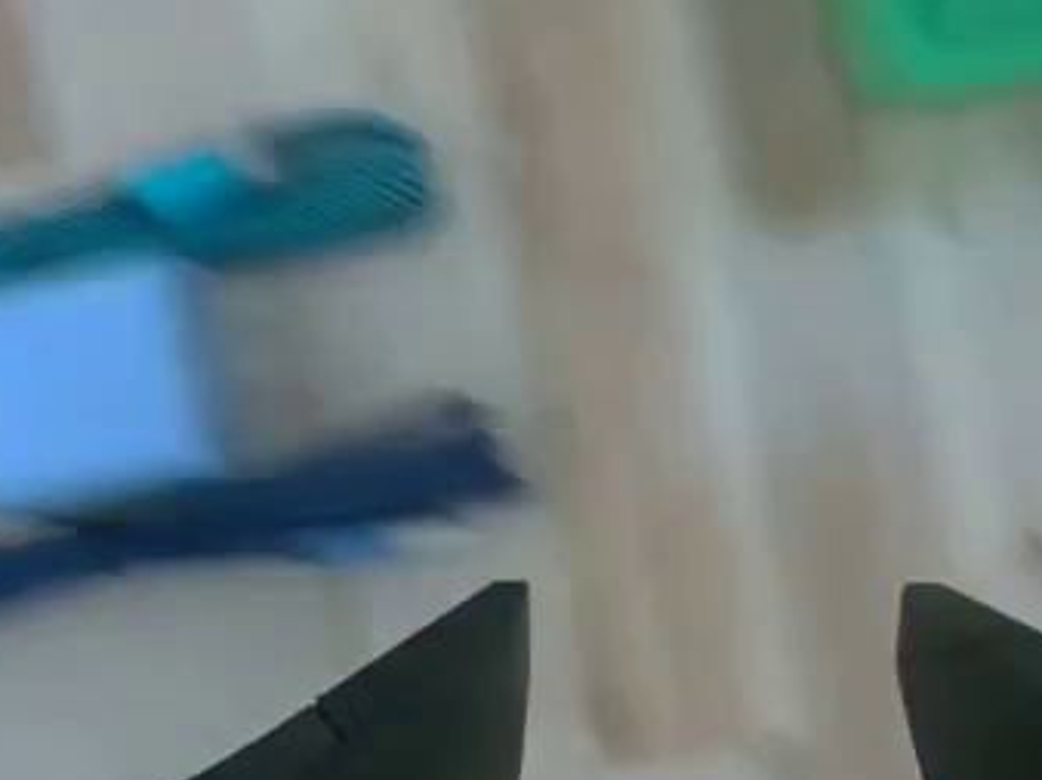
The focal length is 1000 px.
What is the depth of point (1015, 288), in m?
0.21
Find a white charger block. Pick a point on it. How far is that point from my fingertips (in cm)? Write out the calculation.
Where the fingertips would meet: pixel (718, 617), depth ≈ 10.9 cm
White charger block: pixel (75, 353), depth ≈ 17.8 cm
Ahead = object depth − fingertip depth = 17.8 − 10.9 = 6.9 cm
Right of the fingertips ≈ -10.9 cm
Down from the fingertips ≈ -3.5 cm
Distance = √(ahead² + right² + down²) = √(6.9² + (-10.9)² + (-3.5)²) = 13.4 cm
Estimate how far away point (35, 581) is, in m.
0.19
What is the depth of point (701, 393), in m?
0.21
